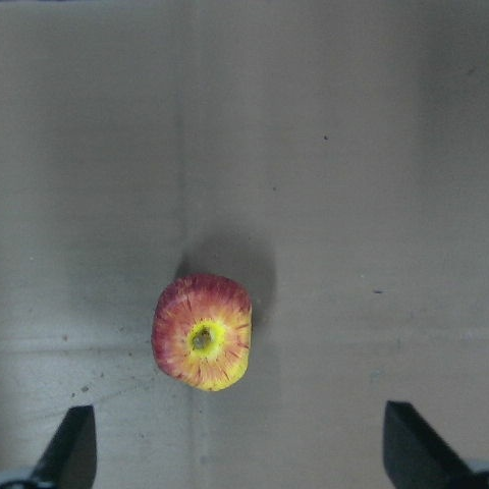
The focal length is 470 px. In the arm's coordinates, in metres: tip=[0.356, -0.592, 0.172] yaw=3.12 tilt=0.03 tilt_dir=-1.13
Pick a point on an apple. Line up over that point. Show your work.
Apple: pixel (203, 313)
Going straight down, the gripper lands at: (226, 333)
Offset right in the picture ≈ -0.013 m
Offset up in the picture ≈ 0.012 m
Picture right, in the arm's axes = (cos(yaw), sin(yaw)) = (cos(3.12), sin(3.12)) = (-1.000, 0.022)
Picture up, in the arm's axes = (-sin(yaw), cos(yaw)) = (-0.022, -1.000)
Move = offset right × picture right + offset up × picture up = -0.013 × (-1.000, 0.022) + 0.012 × (-0.022, -1.000) = (0.013, -0.012) m
New position = tip + move = (0.356, -0.592) + (0.013, -0.012) = (0.369, -0.604) m
Length of the move = √(0.013² + (-0.012)²) = 0.018 m
Already lined up (within 0.02 m)? 0.018 < 0.02, so yes
